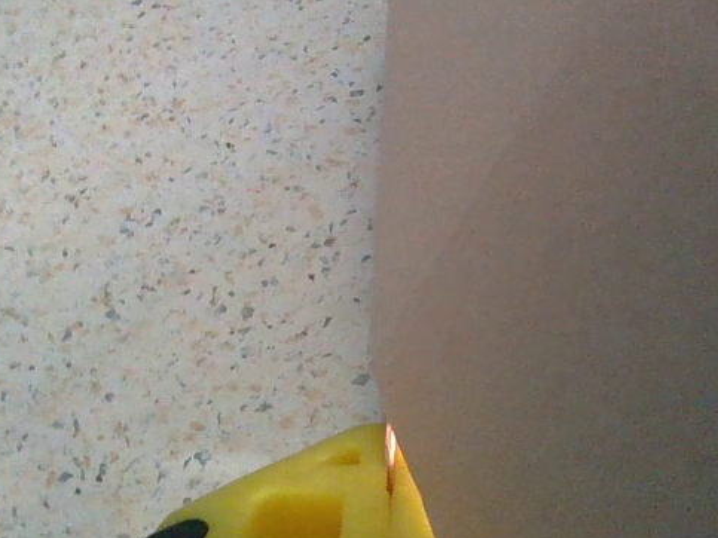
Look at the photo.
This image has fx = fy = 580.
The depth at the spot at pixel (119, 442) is 14 cm.
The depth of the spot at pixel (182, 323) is 15 cm.
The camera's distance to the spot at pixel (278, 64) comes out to 20 cm.
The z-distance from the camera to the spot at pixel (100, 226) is 17 cm.
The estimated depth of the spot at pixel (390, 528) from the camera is 6 cm.
